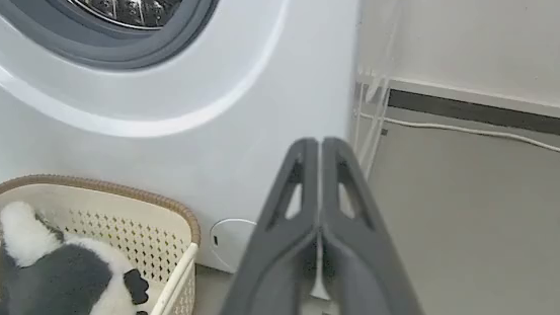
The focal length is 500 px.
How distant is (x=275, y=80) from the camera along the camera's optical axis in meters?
0.480

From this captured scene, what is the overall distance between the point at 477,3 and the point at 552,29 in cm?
14.2

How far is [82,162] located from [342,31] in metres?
0.402

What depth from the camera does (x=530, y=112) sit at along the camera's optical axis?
964 mm

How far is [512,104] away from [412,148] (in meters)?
0.218

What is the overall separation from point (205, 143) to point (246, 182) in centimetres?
6.5

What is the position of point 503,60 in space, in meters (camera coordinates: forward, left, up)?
(0.923, -0.426, 0.186)

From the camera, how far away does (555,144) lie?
3.143ft

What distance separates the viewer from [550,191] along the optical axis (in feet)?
2.838

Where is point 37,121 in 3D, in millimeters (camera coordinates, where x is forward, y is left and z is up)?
(639, 304, 47)

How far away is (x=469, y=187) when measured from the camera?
879mm

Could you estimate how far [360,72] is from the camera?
18.21 inches

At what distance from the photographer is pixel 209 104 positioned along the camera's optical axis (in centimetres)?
54.6

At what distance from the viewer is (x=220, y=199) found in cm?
60.9

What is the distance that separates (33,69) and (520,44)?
80.2cm

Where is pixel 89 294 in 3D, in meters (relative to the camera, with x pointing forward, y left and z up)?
(0.570, 0.210, -0.150)

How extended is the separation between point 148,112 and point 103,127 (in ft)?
0.218

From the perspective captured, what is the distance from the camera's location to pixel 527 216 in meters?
0.819
